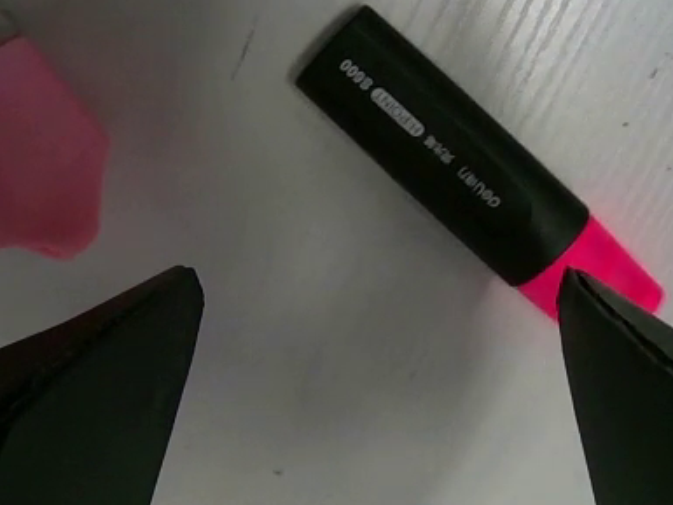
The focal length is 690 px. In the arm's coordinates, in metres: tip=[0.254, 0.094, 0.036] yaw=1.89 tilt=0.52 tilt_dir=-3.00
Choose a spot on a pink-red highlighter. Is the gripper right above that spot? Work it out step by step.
Pink-red highlighter: at (408, 114)
Where the gripper would land: (370, 228)
Error right in the picture ≈ 0.008 m
Error up in the picture ≈ 0.032 m
Picture right, in the arm's axes = (cos(yaw), sin(yaw)) = (cos(1.89), sin(1.89)) = (-0.314, 0.949)
Picture up, in the arm's axes = (-sin(yaw), cos(yaw)) = (-0.949, -0.314)
Move = error right · picture right + error up · picture up = 0.008 · (-0.314, 0.949) + 0.032 · (-0.949, -0.314) = (-0.033, -0.002) m
New position = tip + move = (0.254, 0.094) + (-0.033, -0.002) = (0.221, 0.092) m
Length of the move = √((-0.033)² + (-0.002)²) = 0.033 m
Lined up (within 0.02 m)? 0.033 ≥ 0.02, so no
